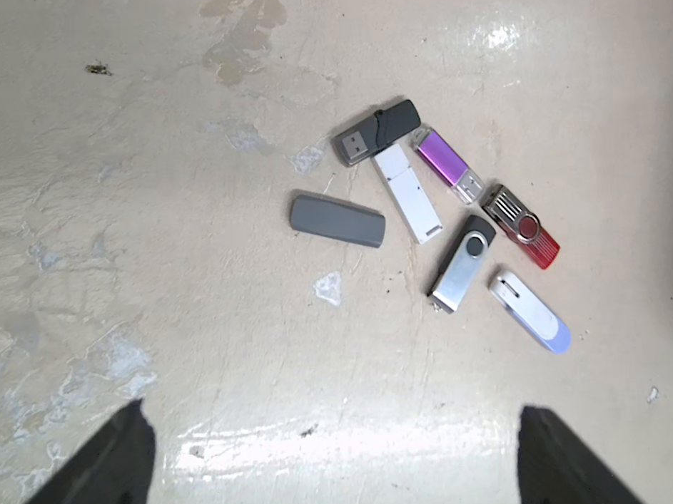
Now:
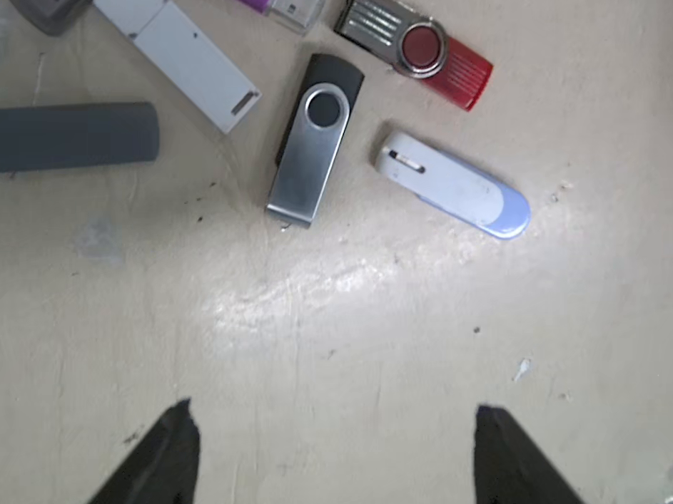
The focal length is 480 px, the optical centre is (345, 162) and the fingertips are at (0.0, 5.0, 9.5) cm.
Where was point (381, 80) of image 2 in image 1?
[499, 240]
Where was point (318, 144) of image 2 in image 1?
[468, 265]
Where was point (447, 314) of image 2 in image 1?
[513, 395]
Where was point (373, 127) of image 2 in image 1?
[491, 266]
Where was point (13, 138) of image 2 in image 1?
[308, 212]
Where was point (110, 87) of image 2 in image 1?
[363, 201]
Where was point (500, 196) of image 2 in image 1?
[556, 324]
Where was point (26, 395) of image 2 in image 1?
[254, 379]
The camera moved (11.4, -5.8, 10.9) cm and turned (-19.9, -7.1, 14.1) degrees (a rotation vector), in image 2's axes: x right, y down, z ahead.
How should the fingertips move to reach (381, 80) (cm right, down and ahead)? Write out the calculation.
Same point in image 1: (499, 240)
Lens distortion: small
With the camera's turn undone = (499, 240) rotated by (19.9, 7.1, -14.1) degrees = (566, 22)
Shift in x = 566 − 381 = 185 px
Pixels from centre = 566 − 345 = 221 px
Depth = (focal length × move right − pixels from centre × move ahead) / shift = (480 × 11.4 − 221 × 10.9) / 185 = (5472 − 2408.9) / 185 = 3063.1 / 185 = 16.6 cm
Right of the camera ≈ 1.2 cm
Down from the camera ≈ -2.6 cm
Offset = (right, down, depth) − fingertips = (1.2, -2.6, 16.6) − (0.0, 5.0, 9.5) = (1.2, -7.6, 7.1) cm
Is that point where the fingertips would close? no
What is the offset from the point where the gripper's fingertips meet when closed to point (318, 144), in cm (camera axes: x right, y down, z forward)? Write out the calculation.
Same point in image 1: (468, 265)
Lens distortion: small
With the camera's turn undone = (468, 265) rotated by (19.9, 7.1, -14.1) degrees = (535, 56)
Shift in x = 535 − 318 = 217 px
Pixels from centre = 535 − 345 = 190 px
Depth = (focal length × move right − pixels from centre × move ahead) / shift = (480 × 11.4 − 190 × 10.9) / 217 = (5472 − 2071) / 217 = 3401 / 217 = 15.7 cm
Right of the camera = (x − centre x) × depth / focal length = (318 − 345) × 15.7 / 480 = -0.9 cm
Down from the camera = (y − centre y) × depth / focal length = (144 − 162) × 15.7 / 480 = -0.6 cm
Offset = (right, down, depth) − fingertips = (-0.9, -0.6, 15.7) − (0.0, 5.0, 9.5) = (-0.9, -5.6, 6.2) cm
Is that point where the fingertips would close? no
